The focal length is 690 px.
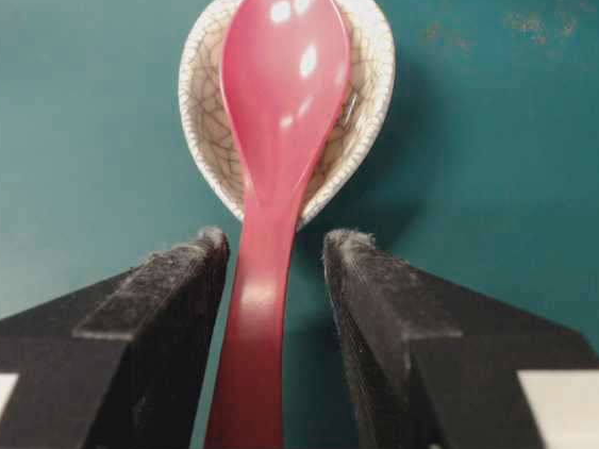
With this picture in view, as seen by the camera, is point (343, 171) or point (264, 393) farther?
point (343, 171)

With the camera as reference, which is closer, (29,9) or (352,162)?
(352,162)

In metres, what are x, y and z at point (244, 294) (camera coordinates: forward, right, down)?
(0.173, -0.014, 0.017)

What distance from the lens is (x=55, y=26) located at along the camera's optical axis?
0.256 metres

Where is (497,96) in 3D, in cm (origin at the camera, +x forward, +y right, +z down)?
(22.7, 6.5, -4.2)

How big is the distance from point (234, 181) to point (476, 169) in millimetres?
75

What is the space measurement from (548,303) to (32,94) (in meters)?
0.183

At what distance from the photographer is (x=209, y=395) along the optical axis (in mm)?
193

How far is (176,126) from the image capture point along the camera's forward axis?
0.231m

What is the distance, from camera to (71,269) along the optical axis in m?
0.208

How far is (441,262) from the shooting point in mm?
201

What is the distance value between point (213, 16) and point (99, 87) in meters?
0.053

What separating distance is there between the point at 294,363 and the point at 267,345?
0.028m

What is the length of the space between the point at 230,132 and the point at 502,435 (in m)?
0.154

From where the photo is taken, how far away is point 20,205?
0.722 feet

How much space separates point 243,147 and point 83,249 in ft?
0.199

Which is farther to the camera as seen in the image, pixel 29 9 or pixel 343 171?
pixel 29 9

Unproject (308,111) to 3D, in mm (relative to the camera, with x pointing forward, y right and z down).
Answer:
(200, 2, -33)

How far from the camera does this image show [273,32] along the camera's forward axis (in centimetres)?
21.0

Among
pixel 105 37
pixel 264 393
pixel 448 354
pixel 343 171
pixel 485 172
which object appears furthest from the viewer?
pixel 105 37

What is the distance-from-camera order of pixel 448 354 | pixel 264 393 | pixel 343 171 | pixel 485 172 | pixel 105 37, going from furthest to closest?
pixel 105 37, pixel 485 172, pixel 343 171, pixel 264 393, pixel 448 354

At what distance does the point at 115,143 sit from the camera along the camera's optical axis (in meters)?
0.229

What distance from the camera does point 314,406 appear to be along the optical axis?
18.5 cm
